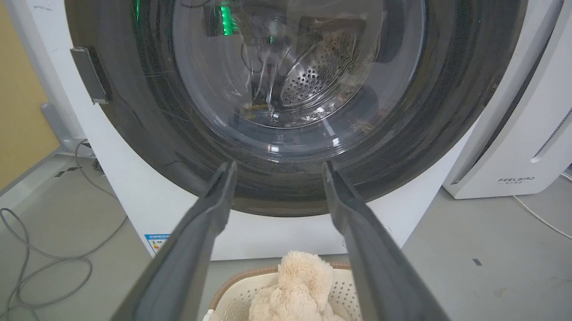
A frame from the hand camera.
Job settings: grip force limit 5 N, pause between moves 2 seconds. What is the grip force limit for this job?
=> 5 N
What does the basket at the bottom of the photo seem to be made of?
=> It seems to be made of plastic.
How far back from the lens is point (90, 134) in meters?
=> About 0.305 meters.
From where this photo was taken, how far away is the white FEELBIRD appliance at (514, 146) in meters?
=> About 0.581 meters from the camera.
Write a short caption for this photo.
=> Robot gripper facing a front-loading washing machine
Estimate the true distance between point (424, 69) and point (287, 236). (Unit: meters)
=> The distance is about 0.396 meters.
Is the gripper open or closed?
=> The gripper is open, with a wide gap between its two fingers.
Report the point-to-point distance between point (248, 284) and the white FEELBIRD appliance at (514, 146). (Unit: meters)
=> The distance is about 0.791 meters.
